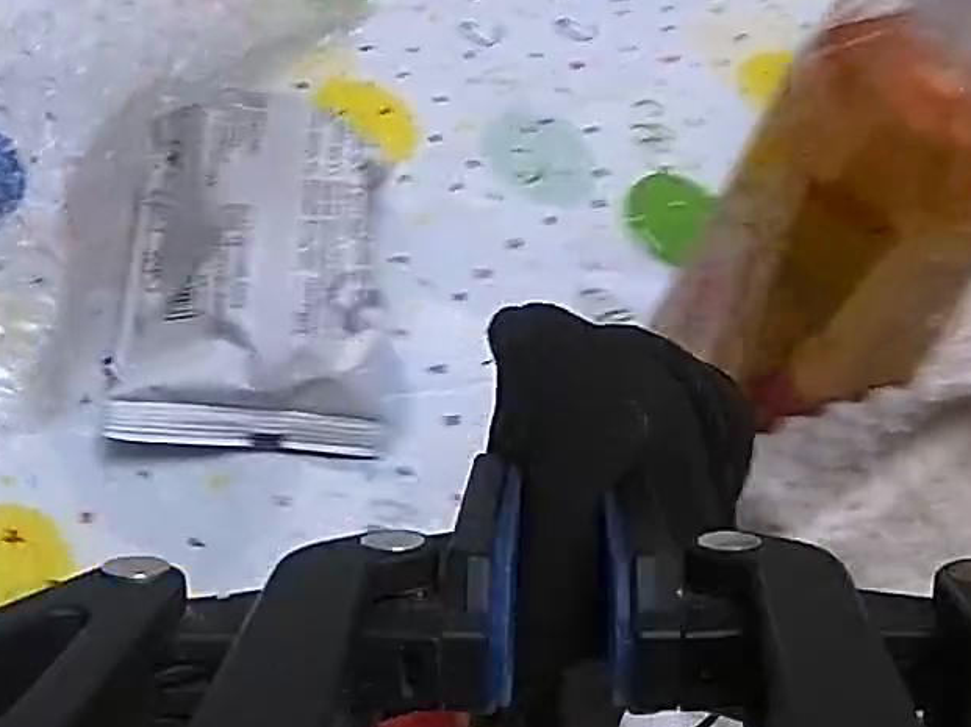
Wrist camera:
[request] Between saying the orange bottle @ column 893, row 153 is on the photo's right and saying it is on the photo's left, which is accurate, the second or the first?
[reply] The first
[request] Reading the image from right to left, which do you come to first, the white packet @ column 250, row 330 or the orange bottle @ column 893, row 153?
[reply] The orange bottle
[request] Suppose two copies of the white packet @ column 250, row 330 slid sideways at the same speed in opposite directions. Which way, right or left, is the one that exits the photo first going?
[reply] Left
